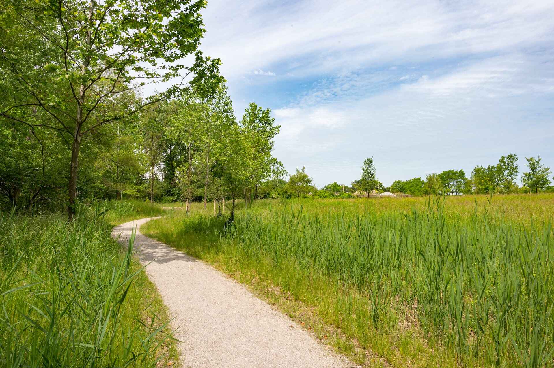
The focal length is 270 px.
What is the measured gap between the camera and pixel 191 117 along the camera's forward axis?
1598 centimetres

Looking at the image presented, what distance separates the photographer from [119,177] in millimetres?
28641

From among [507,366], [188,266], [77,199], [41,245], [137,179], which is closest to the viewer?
[507,366]

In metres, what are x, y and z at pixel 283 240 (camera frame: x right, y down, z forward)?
(0.14, 1.25, 5.98)

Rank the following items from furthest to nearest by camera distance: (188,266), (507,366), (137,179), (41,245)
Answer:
(137,179)
(188,266)
(41,245)
(507,366)

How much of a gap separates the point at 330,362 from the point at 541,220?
31.1 ft

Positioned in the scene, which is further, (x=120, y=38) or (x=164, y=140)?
(x=164, y=140)

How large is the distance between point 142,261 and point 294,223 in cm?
388

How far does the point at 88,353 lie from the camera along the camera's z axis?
216 cm

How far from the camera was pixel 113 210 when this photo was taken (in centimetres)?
1598

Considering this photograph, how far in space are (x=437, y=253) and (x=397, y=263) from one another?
523 mm

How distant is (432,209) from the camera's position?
14.8ft

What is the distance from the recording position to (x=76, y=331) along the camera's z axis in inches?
94.0

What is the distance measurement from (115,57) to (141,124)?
86.2 inches

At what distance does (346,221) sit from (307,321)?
2.86m

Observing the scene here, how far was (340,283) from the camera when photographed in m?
4.36

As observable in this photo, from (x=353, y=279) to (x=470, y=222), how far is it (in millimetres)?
4828

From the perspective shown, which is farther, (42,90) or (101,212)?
(42,90)

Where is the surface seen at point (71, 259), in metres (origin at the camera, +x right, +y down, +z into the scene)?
(-3.17, 1.17, 4.16)

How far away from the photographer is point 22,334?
242 cm

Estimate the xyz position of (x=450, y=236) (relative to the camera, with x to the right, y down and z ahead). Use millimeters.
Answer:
(2628, 792, 4090)

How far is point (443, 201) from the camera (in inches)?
171

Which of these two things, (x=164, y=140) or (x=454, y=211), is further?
(x=164, y=140)
